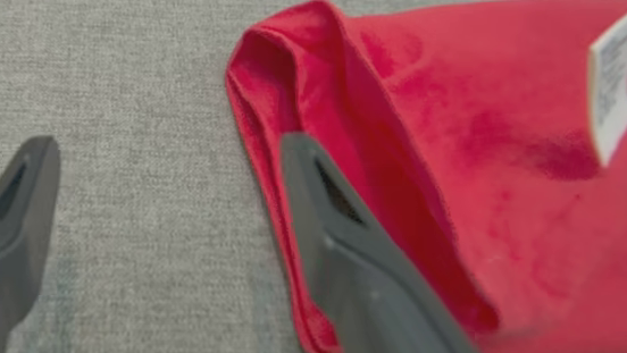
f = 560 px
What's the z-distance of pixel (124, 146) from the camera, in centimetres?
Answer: 14.5 centimetres
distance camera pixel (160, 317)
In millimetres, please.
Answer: 126 millimetres
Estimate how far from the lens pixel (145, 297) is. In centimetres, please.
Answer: 12.7 centimetres
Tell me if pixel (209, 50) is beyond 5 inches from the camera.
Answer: Yes
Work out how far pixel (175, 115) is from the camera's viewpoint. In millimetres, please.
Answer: 156 millimetres
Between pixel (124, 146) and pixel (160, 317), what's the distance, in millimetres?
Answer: 47 millimetres
